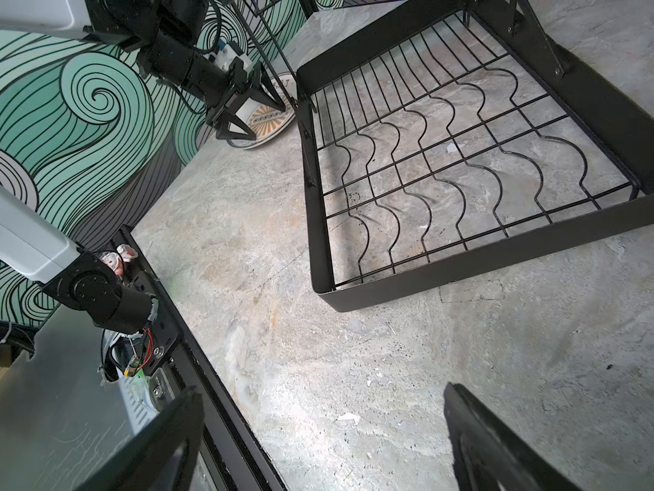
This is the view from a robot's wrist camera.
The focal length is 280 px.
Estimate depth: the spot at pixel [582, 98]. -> 0.272 m.
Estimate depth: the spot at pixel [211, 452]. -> 0.308 m.
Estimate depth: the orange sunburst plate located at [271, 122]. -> 0.544 m.
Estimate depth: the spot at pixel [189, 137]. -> 0.686 m.
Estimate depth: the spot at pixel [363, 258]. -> 0.333 m.
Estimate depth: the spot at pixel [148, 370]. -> 0.394 m.
